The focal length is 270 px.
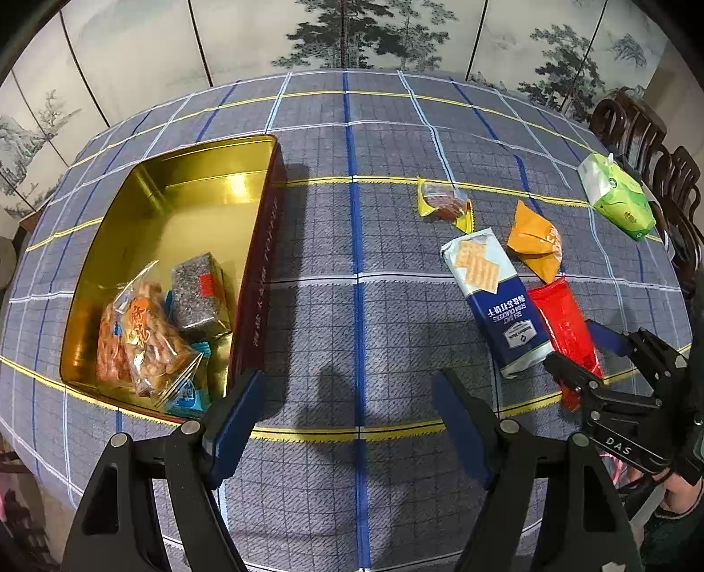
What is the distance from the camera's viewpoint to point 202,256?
7.16 inches

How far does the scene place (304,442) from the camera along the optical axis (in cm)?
15.3

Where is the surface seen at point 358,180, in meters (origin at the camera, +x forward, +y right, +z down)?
(0.252, 0.006, -0.103)

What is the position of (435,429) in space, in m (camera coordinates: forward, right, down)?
(0.159, 0.056, 0.095)

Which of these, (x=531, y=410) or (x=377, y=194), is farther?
(x=377, y=194)

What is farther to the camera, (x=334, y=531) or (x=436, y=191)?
(x=436, y=191)

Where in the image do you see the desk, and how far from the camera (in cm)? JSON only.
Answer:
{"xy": [351, 309], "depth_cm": 19.4}

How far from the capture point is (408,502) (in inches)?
5.30

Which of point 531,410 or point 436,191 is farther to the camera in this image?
point 436,191

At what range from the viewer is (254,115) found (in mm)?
318

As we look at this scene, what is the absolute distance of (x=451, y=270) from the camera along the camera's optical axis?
0.20 m

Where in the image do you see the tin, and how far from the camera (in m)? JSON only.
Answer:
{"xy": [258, 282], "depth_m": 0.172}

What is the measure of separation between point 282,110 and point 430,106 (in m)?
0.22

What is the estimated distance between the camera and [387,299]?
19.9 cm

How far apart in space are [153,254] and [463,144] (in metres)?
0.37

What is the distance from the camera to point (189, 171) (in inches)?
9.43

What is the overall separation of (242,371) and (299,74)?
0.51 meters

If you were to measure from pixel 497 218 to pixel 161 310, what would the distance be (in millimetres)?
296

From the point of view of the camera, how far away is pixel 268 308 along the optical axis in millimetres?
194
